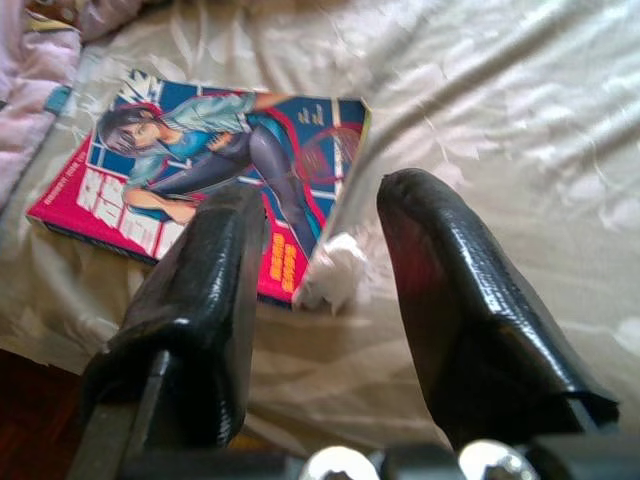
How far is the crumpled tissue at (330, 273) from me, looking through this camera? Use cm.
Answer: 23 cm
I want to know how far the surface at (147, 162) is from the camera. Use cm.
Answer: 29 cm
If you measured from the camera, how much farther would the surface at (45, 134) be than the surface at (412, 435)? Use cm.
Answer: 11 cm
